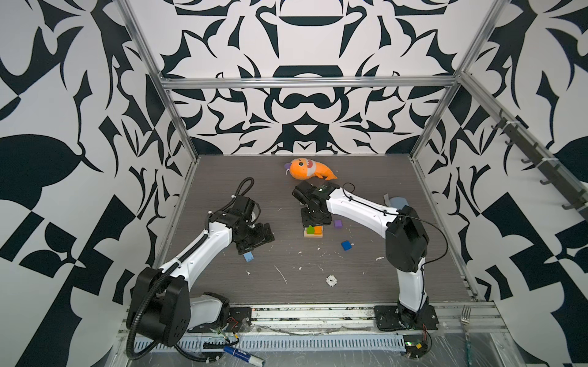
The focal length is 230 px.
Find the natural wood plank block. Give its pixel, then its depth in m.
(306, 235), 0.935 m
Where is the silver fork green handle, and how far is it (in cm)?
(465, 318), 74.9 cm
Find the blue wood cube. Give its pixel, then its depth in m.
(346, 245), 0.920 m
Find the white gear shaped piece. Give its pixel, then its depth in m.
(331, 280), 0.831 m
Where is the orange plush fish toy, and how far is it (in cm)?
(303, 171), 106.5 cm
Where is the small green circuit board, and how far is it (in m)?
(415, 347), 0.711 m
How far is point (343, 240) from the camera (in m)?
0.939
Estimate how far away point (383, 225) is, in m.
0.518
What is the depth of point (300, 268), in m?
0.860
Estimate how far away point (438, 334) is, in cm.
71.5
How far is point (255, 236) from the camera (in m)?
0.754
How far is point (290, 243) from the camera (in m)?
0.925
